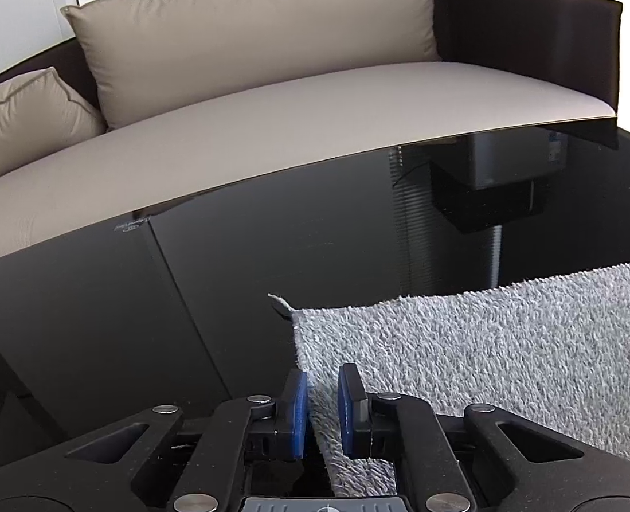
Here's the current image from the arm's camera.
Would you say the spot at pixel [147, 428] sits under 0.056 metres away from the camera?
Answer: No
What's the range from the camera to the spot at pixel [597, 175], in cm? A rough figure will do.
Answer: About 29 centimetres
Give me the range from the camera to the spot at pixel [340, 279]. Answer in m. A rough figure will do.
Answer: About 0.24 metres
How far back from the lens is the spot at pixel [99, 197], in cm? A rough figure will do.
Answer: About 55 centimetres
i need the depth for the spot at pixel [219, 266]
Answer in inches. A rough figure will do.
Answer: About 11 inches
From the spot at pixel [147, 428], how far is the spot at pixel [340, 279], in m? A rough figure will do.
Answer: About 0.16 metres
